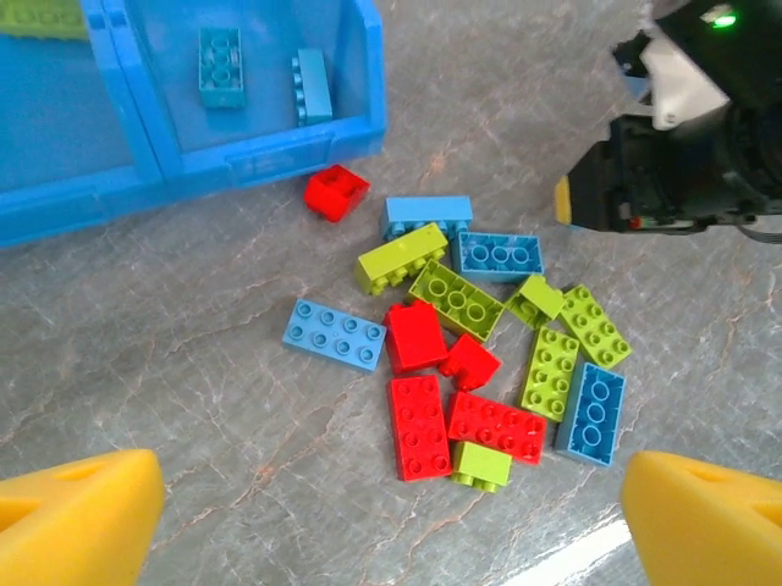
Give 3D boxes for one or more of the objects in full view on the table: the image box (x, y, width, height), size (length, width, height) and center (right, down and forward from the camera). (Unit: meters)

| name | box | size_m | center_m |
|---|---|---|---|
| red toy brick | [439, 335, 62, 57] | [0.032, 0.027, 0.032] | [0.050, 0.051, 0.330] |
| red toy brick | [304, 165, 66, 57] | [0.050, 0.036, 0.035] | [-0.039, -0.075, 0.357] |

